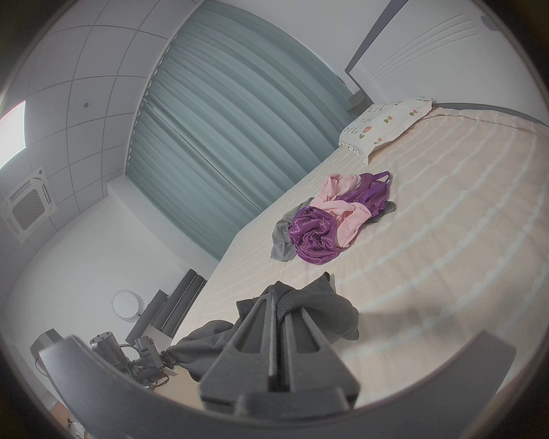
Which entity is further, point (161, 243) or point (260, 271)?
point (161, 243)

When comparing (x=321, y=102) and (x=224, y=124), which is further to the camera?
(x=224, y=124)

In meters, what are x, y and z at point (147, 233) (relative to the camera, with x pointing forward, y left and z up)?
(2.199, 2.325, -0.250)

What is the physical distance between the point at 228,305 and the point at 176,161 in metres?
2.111

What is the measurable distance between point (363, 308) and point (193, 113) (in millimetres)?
2199

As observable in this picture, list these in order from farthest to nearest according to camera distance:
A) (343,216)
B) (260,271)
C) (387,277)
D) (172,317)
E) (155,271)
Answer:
(155,271), (172,317), (260,271), (343,216), (387,277)

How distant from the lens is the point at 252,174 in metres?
1.741

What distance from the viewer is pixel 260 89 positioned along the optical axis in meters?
1.200

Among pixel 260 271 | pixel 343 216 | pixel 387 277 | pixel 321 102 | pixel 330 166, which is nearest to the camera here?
pixel 387 277

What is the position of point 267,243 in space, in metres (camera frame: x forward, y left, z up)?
(0.814, 0.034, -0.129)

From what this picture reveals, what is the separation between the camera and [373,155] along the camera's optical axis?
1.816ft

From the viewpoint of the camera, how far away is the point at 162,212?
2.504m

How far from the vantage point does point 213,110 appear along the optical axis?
4.549 ft

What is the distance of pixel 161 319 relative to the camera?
5.418ft

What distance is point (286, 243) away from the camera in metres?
0.548

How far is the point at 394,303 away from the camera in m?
0.180

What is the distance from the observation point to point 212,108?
1.373 m

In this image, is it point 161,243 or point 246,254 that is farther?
point 161,243

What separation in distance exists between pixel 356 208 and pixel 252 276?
0.524m

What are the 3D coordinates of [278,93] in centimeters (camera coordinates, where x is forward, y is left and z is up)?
(120.5, -4.4, 125.4)

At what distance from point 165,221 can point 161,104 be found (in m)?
2.037

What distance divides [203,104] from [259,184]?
46.92 inches

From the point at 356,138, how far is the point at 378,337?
0.806 metres
